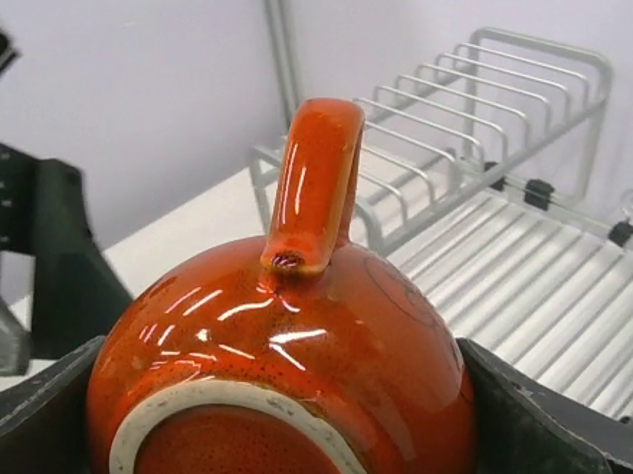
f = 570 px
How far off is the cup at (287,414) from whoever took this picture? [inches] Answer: 3.4 inches.
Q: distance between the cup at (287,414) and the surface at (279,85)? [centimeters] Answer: 93.2 centimeters.
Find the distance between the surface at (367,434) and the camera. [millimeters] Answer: 87 millimeters.
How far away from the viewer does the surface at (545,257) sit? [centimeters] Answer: 66.9 centimeters.
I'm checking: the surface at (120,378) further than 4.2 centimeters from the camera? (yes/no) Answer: Yes.
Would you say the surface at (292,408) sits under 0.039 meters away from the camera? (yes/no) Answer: No.
